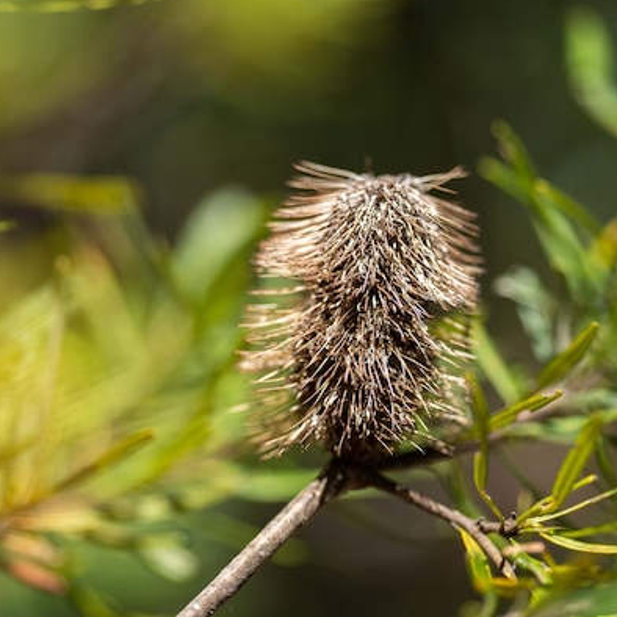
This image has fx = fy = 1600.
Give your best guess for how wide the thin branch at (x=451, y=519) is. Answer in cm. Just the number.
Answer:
0.4
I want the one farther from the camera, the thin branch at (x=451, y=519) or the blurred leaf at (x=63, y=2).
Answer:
blurred leaf
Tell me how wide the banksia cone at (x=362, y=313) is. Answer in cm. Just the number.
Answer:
5.2
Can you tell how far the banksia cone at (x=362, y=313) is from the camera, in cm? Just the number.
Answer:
38.7
